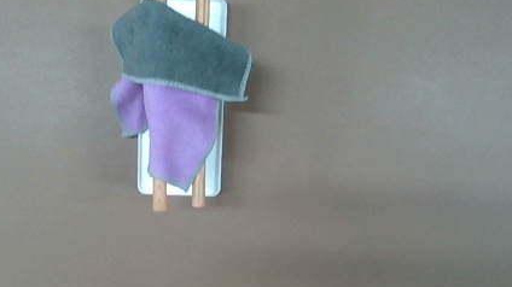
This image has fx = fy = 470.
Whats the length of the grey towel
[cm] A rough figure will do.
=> About 15 centimetres
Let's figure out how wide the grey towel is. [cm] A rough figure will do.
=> About 7 centimetres
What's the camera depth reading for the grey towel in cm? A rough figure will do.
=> About 45 centimetres
